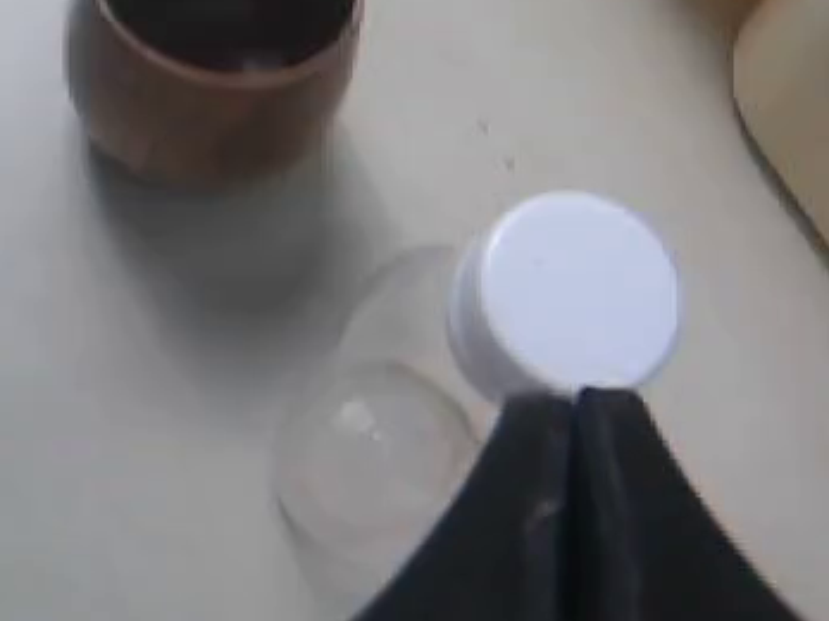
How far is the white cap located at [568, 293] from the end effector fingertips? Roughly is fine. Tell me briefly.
The white cap located at [568, 293] is located 0.08 m from the end effector's fingertips.

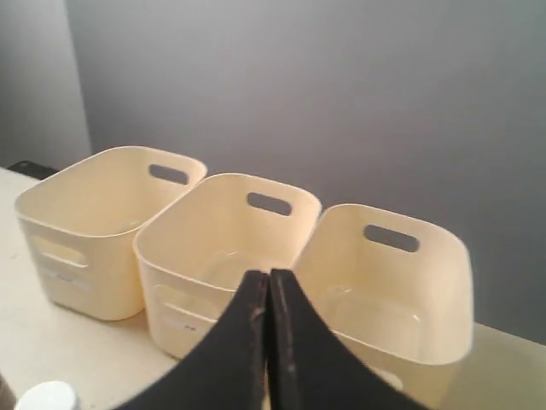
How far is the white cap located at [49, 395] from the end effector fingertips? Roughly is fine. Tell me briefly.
The white cap located at [49, 395] is located 0.45 m from the end effector's fingertips.

